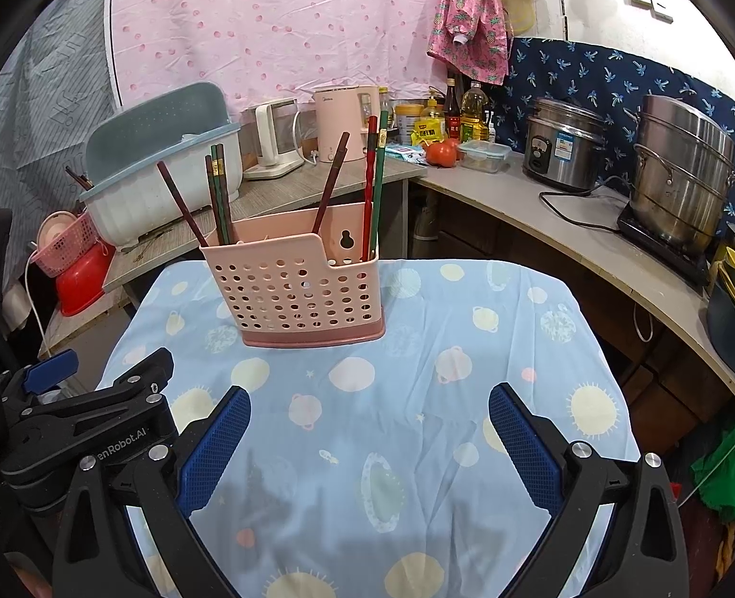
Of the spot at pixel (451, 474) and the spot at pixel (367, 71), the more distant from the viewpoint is the spot at pixel (367, 71).
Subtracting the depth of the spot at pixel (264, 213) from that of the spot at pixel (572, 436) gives -33.3 cm.
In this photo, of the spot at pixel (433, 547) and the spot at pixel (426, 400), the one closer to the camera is the spot at pixel (433, 547).
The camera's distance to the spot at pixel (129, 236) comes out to 49.7 cm.
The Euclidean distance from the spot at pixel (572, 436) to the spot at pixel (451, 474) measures 13.2 cm.
